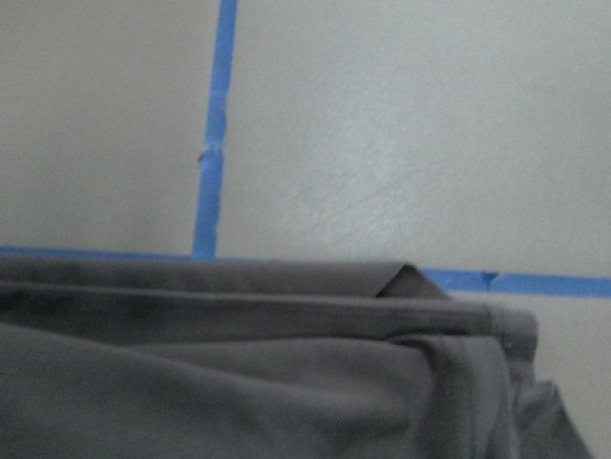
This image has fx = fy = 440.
How far is the spot at pixel (x=19, y=91) from where the picture was taken? (Unit: cm) 21.0
What is the range offset of the spot at pixel (x=572, y=191) behind the spot at pixel (x=246, y=422)? (Unit: cm) 6.4
For the log: distance between the spot at pixel (x=572, y=191) and the spot at pixel (x=508, y=395)? (Unit: cm) 12.1
